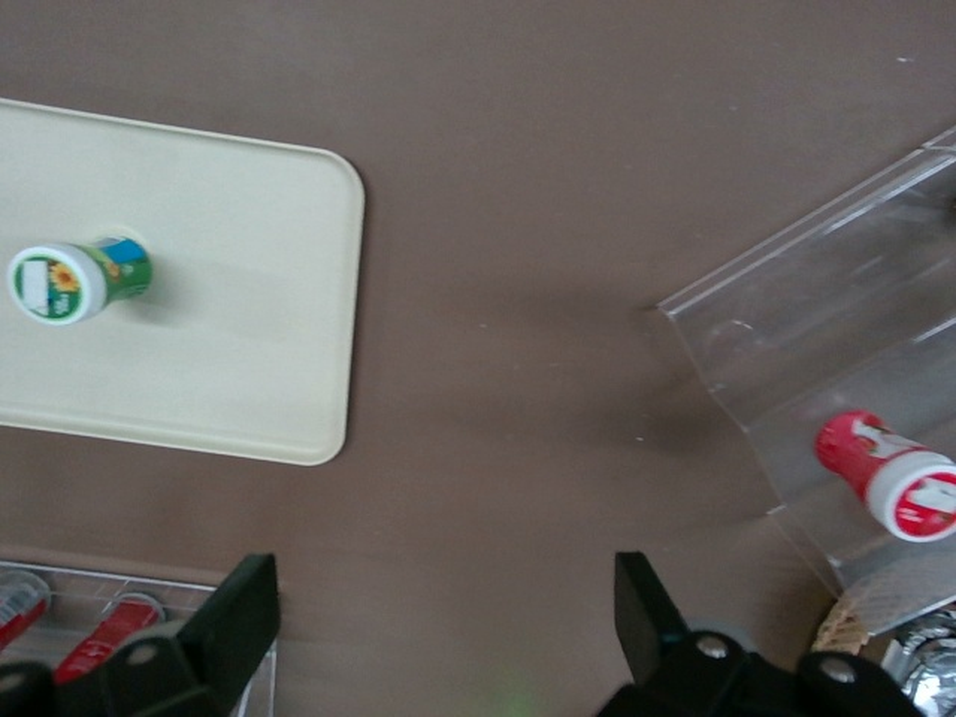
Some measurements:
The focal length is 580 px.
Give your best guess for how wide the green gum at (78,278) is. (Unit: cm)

Looks like 5.1 centimetres.

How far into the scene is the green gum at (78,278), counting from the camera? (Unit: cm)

Its depth is about 38.1 centimetres.

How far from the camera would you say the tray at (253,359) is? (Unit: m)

Roughly 0.487 metres.

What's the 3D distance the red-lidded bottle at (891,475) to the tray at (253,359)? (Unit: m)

My estimate is 0.468 metres.

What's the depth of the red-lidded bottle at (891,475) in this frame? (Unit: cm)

The depth is 34.1 centimetres.

